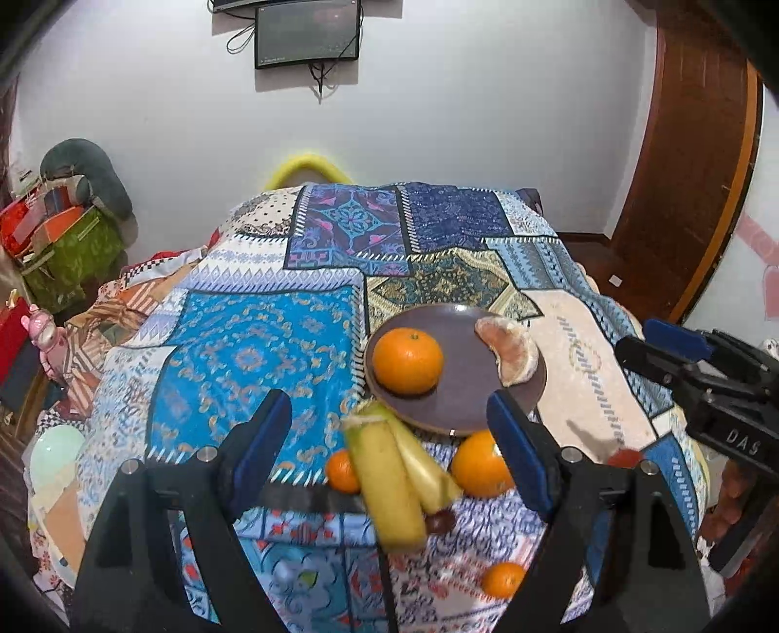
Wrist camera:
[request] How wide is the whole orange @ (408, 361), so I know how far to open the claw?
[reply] 6.6 cm
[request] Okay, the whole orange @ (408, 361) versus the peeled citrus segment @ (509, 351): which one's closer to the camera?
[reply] the whole orange
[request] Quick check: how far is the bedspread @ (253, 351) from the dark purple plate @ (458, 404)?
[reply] 21.9 cm
